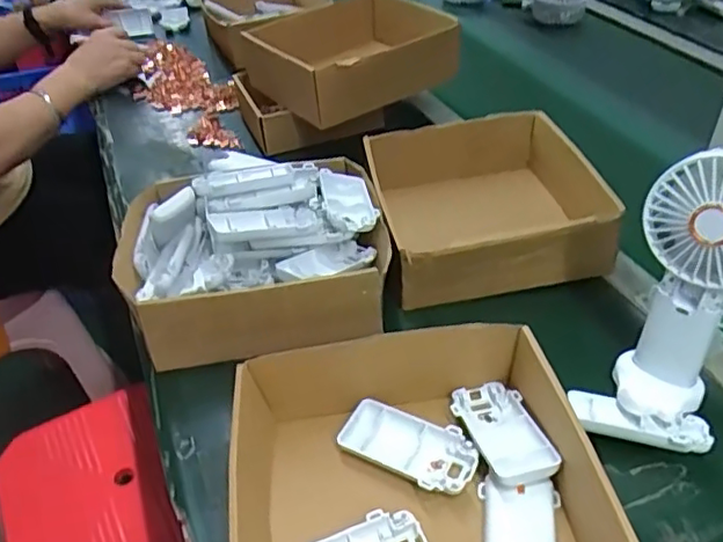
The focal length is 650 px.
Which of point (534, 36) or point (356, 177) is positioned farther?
point (534, 36)

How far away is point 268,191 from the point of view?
594mm

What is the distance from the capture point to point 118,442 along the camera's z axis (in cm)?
81.6

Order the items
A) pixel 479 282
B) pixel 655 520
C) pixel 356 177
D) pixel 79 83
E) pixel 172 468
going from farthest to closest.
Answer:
pixel 79 83 → pixel 356 177 → pixel 479 282 → pixel 172 468 → pixel 655 520

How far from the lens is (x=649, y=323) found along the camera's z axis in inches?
18.63

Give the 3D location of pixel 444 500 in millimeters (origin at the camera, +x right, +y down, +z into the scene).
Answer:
(56, 155, 437)

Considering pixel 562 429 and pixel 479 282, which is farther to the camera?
pixel 479 282

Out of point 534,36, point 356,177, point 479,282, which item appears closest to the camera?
point 479,282

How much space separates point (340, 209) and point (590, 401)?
10.37 inches

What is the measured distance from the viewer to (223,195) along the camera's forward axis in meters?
0.590

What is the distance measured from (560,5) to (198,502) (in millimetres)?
971

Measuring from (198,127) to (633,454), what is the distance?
0.650 meters

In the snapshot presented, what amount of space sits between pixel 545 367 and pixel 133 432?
57.6cm

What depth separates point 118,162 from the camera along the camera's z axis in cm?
80.9

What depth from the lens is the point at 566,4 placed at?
1068 millimetres

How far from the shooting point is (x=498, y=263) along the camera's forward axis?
558 mm

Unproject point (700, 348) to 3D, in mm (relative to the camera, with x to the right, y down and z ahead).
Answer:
(239, 54, 457)

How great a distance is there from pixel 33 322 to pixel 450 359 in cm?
85.8

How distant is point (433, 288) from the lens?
56.5cm

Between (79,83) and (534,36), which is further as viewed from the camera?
(534,36)

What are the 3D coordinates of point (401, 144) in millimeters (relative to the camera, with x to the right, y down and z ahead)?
(42, -135, 687)

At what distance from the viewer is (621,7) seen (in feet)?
3.676

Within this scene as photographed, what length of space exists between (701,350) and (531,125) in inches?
12.80
